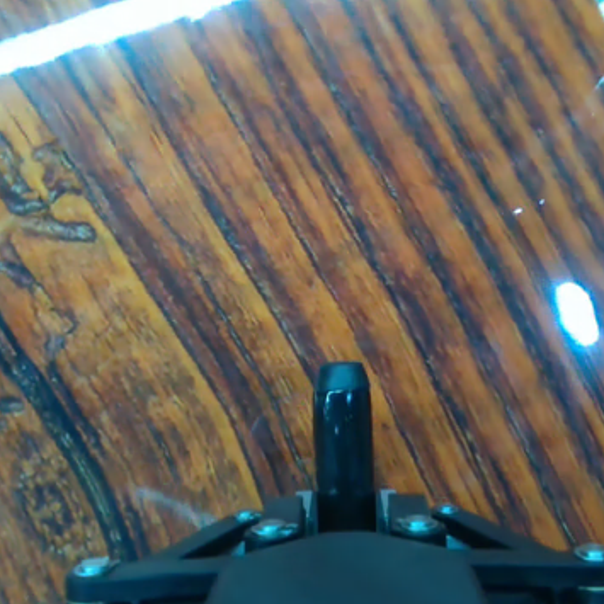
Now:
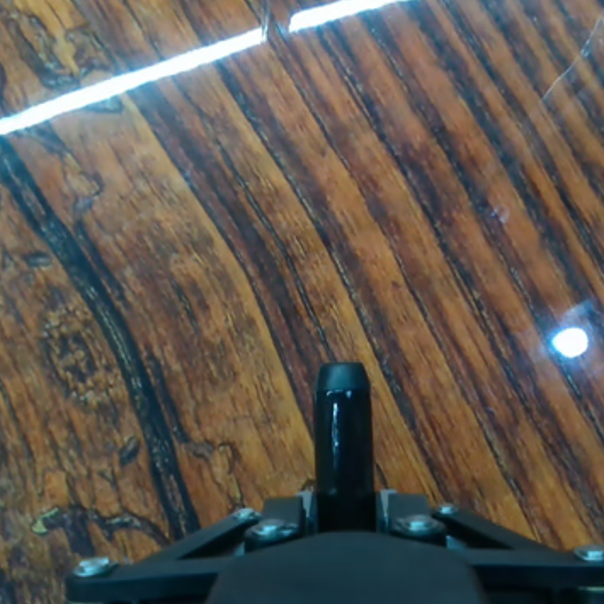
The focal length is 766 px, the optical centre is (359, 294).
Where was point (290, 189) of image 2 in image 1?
[274, 323]
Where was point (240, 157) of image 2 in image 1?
[222, 288]
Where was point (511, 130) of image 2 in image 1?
[510, 256]
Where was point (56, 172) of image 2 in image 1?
[27, 309]
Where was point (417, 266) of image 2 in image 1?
[408, 406]
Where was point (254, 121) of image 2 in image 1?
[237, 248]
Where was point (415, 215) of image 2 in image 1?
[407, 350]
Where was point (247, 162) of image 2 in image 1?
[230, 294]
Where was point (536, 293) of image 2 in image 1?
[532, 434]
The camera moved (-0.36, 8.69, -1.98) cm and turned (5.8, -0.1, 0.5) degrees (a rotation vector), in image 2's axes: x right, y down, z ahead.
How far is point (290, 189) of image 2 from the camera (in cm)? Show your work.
Same point in image 1: (274, 323)
Lens distortion: small
Corrected for the turn = (274, 323) rotated by (-5.8, 0.1, -0.5) degrees = (275, 402)
Disparity in y = 402 − 189 = 213 px
Pixels from centre = 402 − 294 = 108 px
Depth = (focal length × move down − pixels from centre × move ahead) / disparity = (766 × 8.69 − 108 × (-1.98)) / 213 = (6656.54 − (-213.84)) / 213 = 6870.38 / 213 = 32.3 cm
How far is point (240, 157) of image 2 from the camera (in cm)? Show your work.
Same point in image 1: (222, 288)
Lens distortion: small
Corrected for the turn = (222, 288) rotated by (-5.8, 0.1, -0.5) degrees = (223, 367)
Disparity in y = 367 − 157 = 210 px
Pixels from centre = 367 − 294 = 73 px
Depth = (focal length × move down − pixels from centre × move ahead) / disparity = (766 × 8.69 − 73 × (-1.98)) / 210 = (6656.54 − (-144.54)) / 210 = 6801.08 / 210 = 32.4 cm
